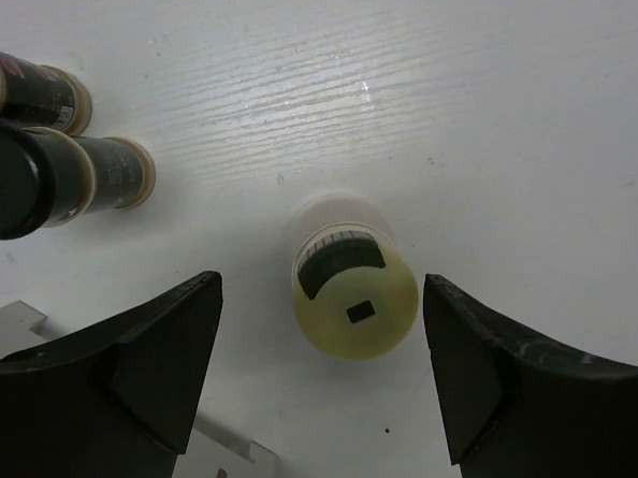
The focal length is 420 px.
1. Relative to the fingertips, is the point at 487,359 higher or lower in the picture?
Lower.
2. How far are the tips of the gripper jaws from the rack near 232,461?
16 centimeters.
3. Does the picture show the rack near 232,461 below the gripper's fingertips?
Yes.
